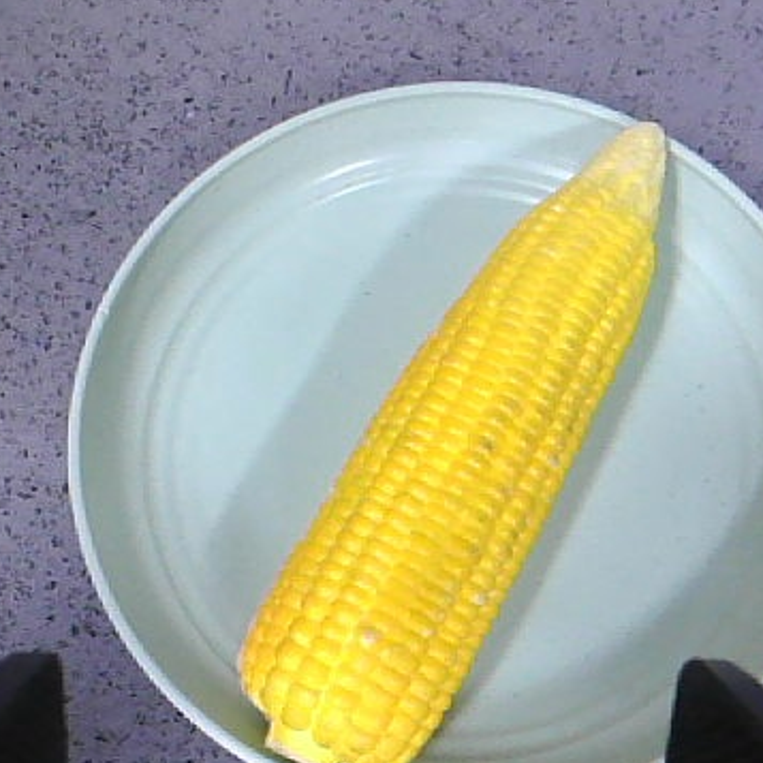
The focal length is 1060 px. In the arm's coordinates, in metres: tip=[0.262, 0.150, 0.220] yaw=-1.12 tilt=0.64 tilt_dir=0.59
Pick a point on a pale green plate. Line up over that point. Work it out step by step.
Pale green plate: pixel (118, 415)
Going straight down, the gripper lands at: (414, 741)
Gap right in the picture ≈ -0.078 m
Gap up in the picture ≈ 0.081 m
Picture right, in the arm's axes = (cos(yaw), sin(yaw)) = (cos(-1.12), sin(-1.12)) = (0.436, -0.900)
Picture up, in the arm's axes = (-sin(yaw), cos(yaw)) = (0.900, 0.436)
Move = gap right × picture right + gap up × picture up = -0.078 × (0.436, -0.900) + 0.081 × (0.900, 0.436) = (0.039, 0.106) m
Goal = tip + move = (0.262, 0.150) + (0.039, 0.106) = (0.301, 0.256) m
Length of the move = √(0.039² + 0.106²) = 0.113 m
Lined up before moving (within 0.02 m)? 0.113 ≥ 0.02, so no
